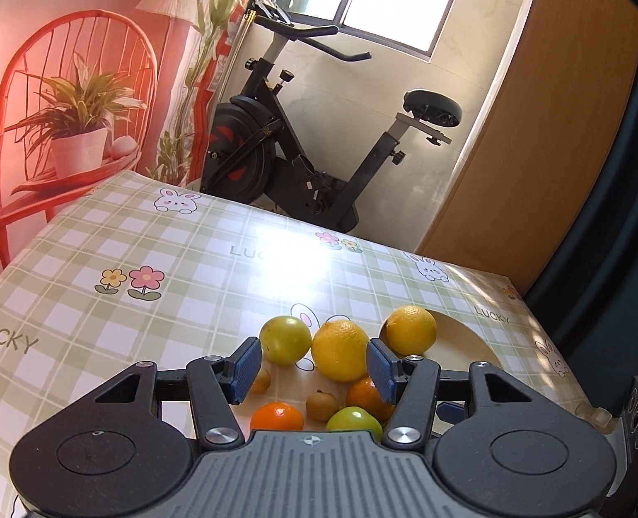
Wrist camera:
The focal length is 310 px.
How much distance separates the camera from point (492, 475)? Reply in plain English.
Measured from the camera, point (492, 475) is 4.0 cm away.
From the camera's viewpoint, is point (212, 152) closer in than point (573, 229)?
nope
Work out how far point (459, 350) is from the camera's viewpoint. Reply in plain English.
Measured from the camera, point (459, 350) is 37.1 cm away.
How much farther from the camera is point (250, 83) than point (506, 157)? Reply in plain English.
The depth gap between point (506, 157) and the farther point (250, 83) is 49.0 cm.
Determine the distance from point (506, 157) to point (573, 229). Reply in plain English.
The distance from point (506, 157) to point (573, 229) is 24.5 cm.
Report the depth value at point (359, 20). Reply in plain English.
The depth of point (359, 20) is 117.9 cm.
Estimate the true distance between point (492, 475) and point (212, 152). Reply in plain English.
The straight-line distance between point (492, 475) and point (212, 152) is 138.1 cm.
